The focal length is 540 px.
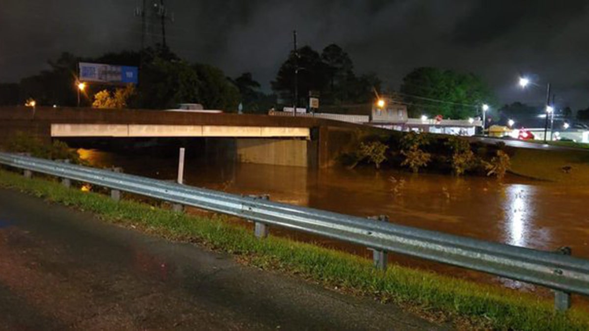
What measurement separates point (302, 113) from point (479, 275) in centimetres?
6534

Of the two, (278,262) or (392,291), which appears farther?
(278,262)

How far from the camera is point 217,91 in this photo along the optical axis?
65.8m

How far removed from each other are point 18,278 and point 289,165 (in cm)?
4100

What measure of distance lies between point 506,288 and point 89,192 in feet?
30.6

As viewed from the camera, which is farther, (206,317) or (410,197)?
(410,197)

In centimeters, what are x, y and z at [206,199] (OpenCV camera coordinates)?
(-150, 58, 917)

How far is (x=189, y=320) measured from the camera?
500 cm

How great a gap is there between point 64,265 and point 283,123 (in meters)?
36.4

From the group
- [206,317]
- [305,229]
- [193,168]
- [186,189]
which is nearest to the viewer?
[206,317]

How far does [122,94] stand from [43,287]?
68019 mm

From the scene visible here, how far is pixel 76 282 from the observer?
6105 mm

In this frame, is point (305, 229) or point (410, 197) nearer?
point (305, 229)

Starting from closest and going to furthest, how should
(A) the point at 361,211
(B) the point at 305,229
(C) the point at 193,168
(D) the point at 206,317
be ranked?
(D) the point at 206,317 < (B) the point at 305,229 < (A) the point at 361,211 < (C) the point at 193,168

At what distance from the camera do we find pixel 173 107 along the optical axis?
62.2 m

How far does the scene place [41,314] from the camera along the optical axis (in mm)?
5094

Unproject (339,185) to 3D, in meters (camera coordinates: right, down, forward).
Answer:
(2.80, 1.23, 33.72)

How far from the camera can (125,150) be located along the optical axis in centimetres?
6250

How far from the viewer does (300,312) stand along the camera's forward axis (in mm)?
5215

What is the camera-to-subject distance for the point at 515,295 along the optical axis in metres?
6.71

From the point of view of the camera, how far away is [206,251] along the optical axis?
759 cm

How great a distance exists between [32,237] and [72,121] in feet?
75.3

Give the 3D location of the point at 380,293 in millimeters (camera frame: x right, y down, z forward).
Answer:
(911, 1362, 5742)
